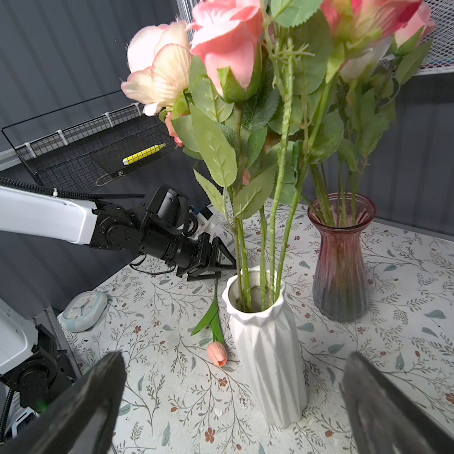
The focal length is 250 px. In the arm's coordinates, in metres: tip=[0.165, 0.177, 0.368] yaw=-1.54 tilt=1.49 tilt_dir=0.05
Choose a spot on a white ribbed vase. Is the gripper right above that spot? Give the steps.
White ribbed vase: pixel (263, 331)
Where the gripper would land: below the image
Gap right in the image ≈ 0.002 m
Gap up in the image ≈ 0.118 m
Image right, in the arm's axes = (cos(yaw), sin(yaw)) = (cos(-1.54), sin(-1.54)) = (0.031, -1.000)
Image up, in the arm's axes = (-sin(yaw), cos(yaw)) = (1.000, 0.031)
Move = gap right * image right + gap up * image up = 0.002 * (0.031, -1.000) + 0.118 * (1.000, 0.031) = (0.118, 0.002) m
Target = tip + move = (0.165, 0.177) + (0.118, 0.002) = (0.283, 0.179) m
Length of the move = sqrt(0.118^2 + 0.002^2) = 0.118 m
Lined up (within 0.02 m)? 0.118 >= 0.02, so no
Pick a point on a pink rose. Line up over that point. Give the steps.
Pink rose: pixel (228, 21)
Where the gripper would land: below the image
Gap right in the image ≈ 0.023 m
Gap up in the image ≈ 0.139 m
Image right, in the arm's axes = (cos(yaw), sin(yaw)) = (cos(-1.54), sin(-1.54)) = (0.031, -1.000)
Image up, in the arm's axes = (-sin(yaw), cos(yaw)) = (1.000, 0.031)
Move = gap right * image right + gap up * image up = 0.023 * (0.031, -1.000) + 0.139 * (1.000, 0.031) = (0.140, -0.019) m
Target = tip + move = (0.165, 0.177) + (0.140, -0.019) = (0.305, 0.158) m
Length of the move = sqrt(0.140^2 + (-0.019)^2) = 0.141 m
Lined up already (within 0.02 m)? 0.141 >= 0.02, so no
